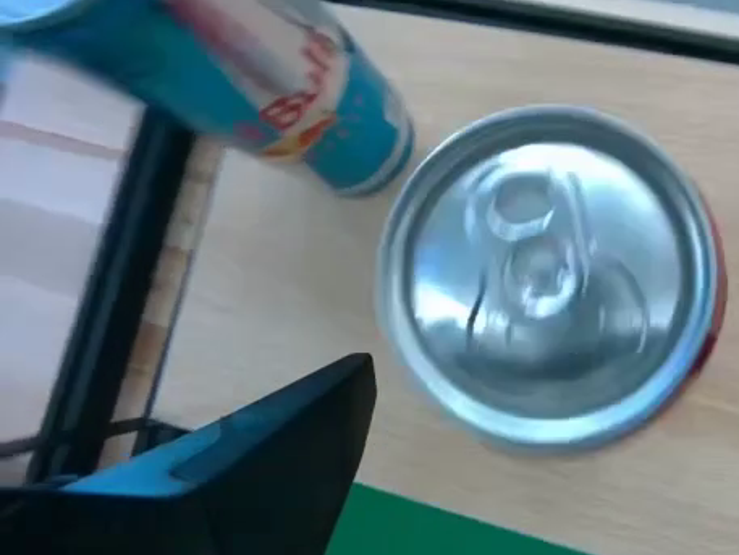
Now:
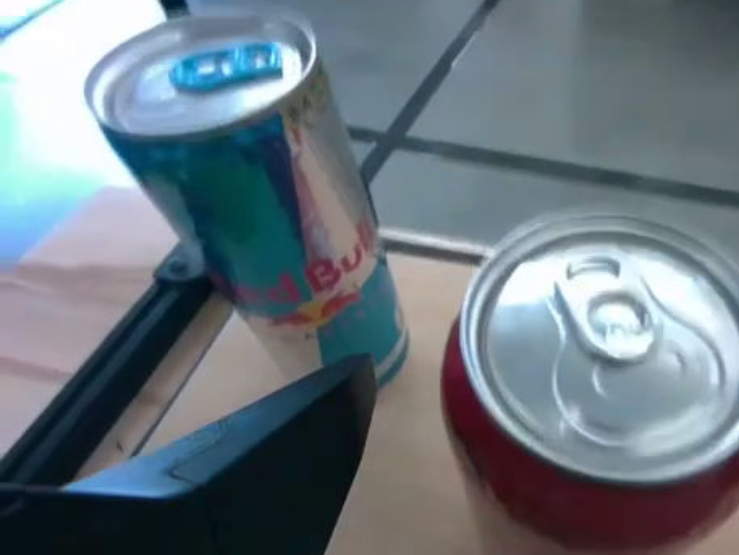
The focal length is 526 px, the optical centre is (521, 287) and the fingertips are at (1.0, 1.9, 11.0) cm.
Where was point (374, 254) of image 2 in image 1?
[342, 50]
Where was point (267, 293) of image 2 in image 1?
[234, 136]
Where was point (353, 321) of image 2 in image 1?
[337, 141]
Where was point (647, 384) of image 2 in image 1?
[570, 330]
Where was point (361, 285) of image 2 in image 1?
[333, 107]
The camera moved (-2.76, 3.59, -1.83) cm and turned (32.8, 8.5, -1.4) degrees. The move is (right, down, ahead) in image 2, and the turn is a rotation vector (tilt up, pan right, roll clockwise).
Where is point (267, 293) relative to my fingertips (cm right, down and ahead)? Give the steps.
Match in image 1: (234, 136)
Lens distortion: small
Corrected for the turn = (234, 136) rotated by (-32.8, -8.5, 1.4) degrees = (123, 438)
Disparity in y = 438 - 293 = 145 px
Pixels from centre = 438 - 287 = 151 px
Depth = (focal length × move down - pixels from centre × move ahead) / disparity = (526 × 3.59 - 151 × (-1.83)) / 145 = (1888.34 - (-276.33)) / 145 = 2164.67 / 145 = 14.9 cm
Right of the camera = (x - centre x) × depth / focal length = (267 - 521) × 14.9 / 526 = -7.2 cm
Down from the camera = (y - centre y) × depth / focal length = (293 - 287) × 14.9 / 526 = 0.2 cm
Offset = (right, down, depth) - fingertips = (-7.2, 0.2, 14.9) - (1.0, 1.9, 11.0) = (-8.2, -1.7, 3.9) cm
Between the fingers? no
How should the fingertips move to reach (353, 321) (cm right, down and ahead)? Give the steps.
Match in image 1: (337, 141)
Lens distortion: small
Corrected for the turn = (337, 141) rotated by (-32.8, -8.5, 1.4) degrees = (241, 446)
Disparity in y = 446 - 321 = 125 px
Pixels from centre = 446 - 287 = 159 px
Depth = (focal length × move down - pixels from centre × move ahead) / disparity = (526 × 3.59 - 159 × (-1.83)) / 125 = (1888.34 - (-290.97)) / 125 = 2179.31 / 125 = 17.4 cm
Right of the camera = (x - centre x) × depth / focal length = (353 - 521) × 17.4 / 526 = -5.6 cm
Down from the camera = (y - centre y) × depth / focal length = (321 - 287) × 17.4 / 526 = 1.1 cm
Offset = (right, down, depth) - fingertips = (-5.6, 1.1, 17.4) - (1.0, 1.9, 11.0) = (-6.6, -0.8, 6.4) cm
Between the fingers? no
